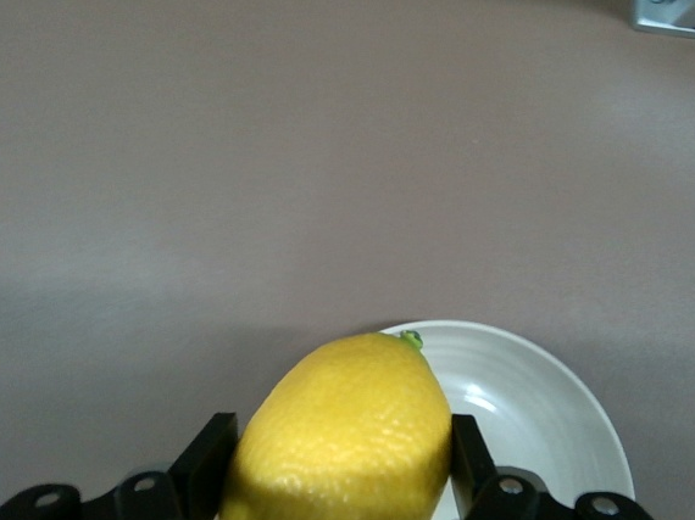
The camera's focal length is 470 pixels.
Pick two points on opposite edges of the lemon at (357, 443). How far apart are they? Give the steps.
Physical size ~ 6.1 cm
Opposite edges: (238, 443), (451, 443)
Apparent size = 451 - 238 = 213 px
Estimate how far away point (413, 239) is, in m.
0.279
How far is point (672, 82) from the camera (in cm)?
29.6
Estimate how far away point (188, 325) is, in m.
0.270
